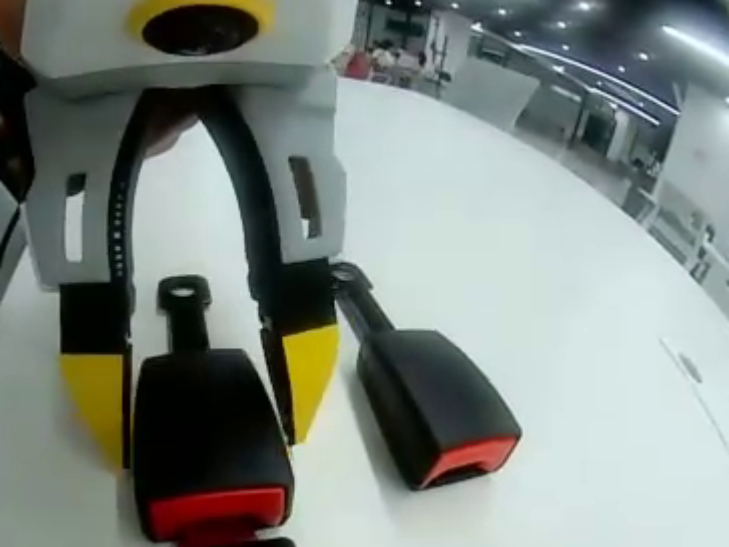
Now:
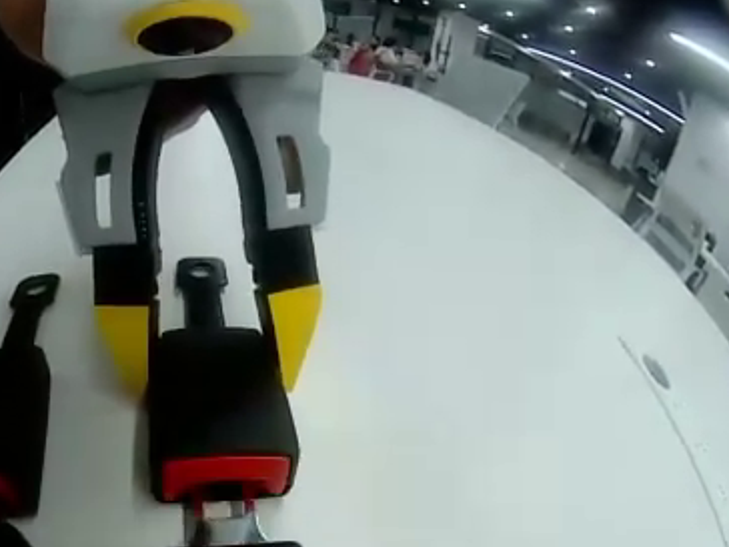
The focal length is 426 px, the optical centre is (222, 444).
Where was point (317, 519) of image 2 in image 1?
[501, 507]
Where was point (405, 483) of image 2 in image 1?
[546, 474]
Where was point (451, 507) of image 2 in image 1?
[576, 492]
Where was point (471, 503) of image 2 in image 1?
[586, 488]
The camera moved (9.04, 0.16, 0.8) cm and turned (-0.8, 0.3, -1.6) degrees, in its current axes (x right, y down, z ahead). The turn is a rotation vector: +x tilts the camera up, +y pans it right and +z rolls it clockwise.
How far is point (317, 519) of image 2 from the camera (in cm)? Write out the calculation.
Match in image 1: (501, 507)
Lens distortion: too large to triangulate
Depth ≈ 15.7 cm
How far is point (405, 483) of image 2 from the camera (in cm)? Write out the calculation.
Match in image 1: (546, 474)
Lens distortion: too large to triangulate
Depth ≈ 16.8 cm
